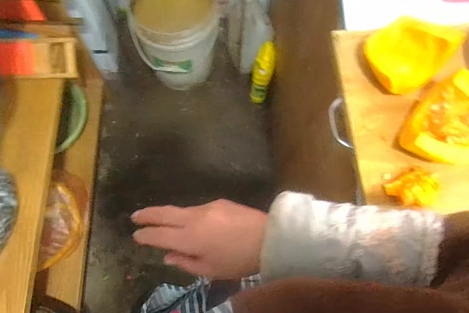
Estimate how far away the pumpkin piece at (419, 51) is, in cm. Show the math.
Edge pixels: (375, 80), (460, 29)
True size ≈ 14.4 cm
Size in pixels = √((460 - 375)² + (80 - 29)²) = 99 px
Focal length ≈ 340 px
Depth = focal length · true size / size in pixels = 340 · 14.4 / 99 = 49.5 cm
